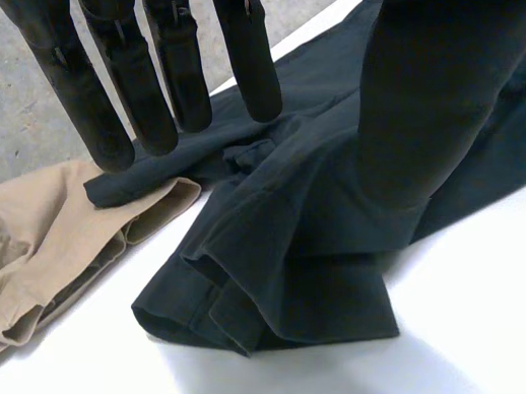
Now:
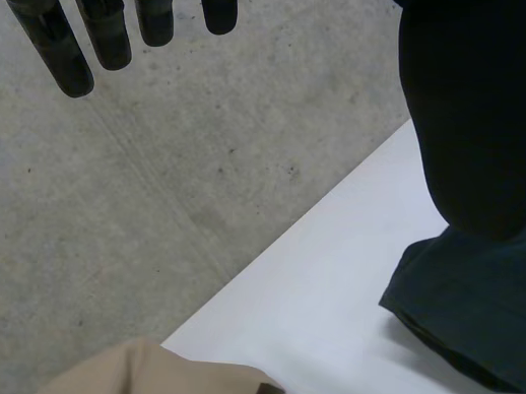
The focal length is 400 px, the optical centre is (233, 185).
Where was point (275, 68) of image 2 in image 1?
out of view
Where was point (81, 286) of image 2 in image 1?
[15, 117]
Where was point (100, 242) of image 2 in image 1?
[33, 74]
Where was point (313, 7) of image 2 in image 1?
out of view
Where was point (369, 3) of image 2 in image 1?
out of view
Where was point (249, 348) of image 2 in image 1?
hidden
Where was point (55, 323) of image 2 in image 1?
out of view
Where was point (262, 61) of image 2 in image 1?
out of view
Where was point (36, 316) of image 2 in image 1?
out of view
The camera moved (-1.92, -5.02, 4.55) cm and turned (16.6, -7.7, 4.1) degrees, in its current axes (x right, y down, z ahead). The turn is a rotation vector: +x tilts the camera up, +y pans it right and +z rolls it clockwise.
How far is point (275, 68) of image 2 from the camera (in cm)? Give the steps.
Match in image 1: out of view, so can't triangulate
Estimated depth ≈ 72.7 cm
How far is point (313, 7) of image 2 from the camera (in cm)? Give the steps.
Match in image 1: out of view, so can't triangulate
Estimated depth ≈ 77.4 cm
